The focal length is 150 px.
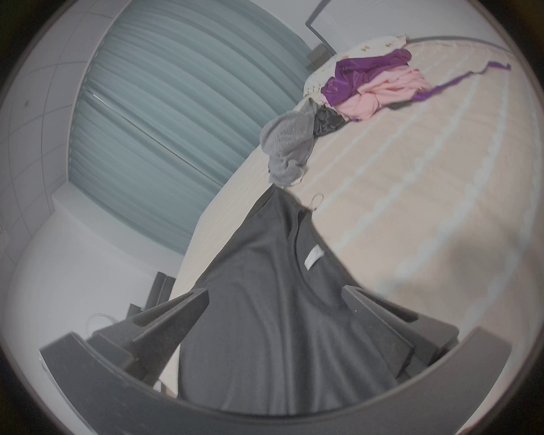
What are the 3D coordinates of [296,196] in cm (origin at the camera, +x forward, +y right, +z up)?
(31.3, 5.4, 4.5)

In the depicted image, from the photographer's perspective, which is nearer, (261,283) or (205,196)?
(261,283)

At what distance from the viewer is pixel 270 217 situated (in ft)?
1.032

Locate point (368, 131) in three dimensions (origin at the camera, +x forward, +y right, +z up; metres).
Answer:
(0.238, 0.198, 0.175)

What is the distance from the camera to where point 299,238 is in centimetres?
23.5

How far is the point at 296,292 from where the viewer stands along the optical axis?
0.183m

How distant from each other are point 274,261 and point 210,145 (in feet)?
4.999

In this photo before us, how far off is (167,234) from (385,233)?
2632 mm

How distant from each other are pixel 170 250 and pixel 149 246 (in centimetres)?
37.6

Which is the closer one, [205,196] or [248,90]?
[248,90]

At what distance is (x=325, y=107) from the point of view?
351mm

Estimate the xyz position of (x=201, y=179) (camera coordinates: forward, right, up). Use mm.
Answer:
(1581, -809, 434)

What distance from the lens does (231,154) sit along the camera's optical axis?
1450 mm

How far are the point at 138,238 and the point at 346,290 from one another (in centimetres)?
287.8

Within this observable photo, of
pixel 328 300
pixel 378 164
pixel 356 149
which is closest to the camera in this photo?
pixel 328 300

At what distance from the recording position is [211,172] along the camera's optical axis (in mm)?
1539

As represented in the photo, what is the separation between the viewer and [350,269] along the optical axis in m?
0.153

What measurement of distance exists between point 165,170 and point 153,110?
0.691 meters

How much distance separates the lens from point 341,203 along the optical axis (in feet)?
0.695

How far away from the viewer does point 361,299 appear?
6.8 centimetres

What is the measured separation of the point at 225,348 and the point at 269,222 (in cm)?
27.2

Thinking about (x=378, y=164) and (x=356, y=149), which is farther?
(x=356, y=149)

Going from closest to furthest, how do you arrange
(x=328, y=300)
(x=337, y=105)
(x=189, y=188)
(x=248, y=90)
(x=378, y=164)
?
(x=328, y=300) → (x=378, y=164) → (x=337, y=105) → (x=248, y=90) → (x=189, y=188)
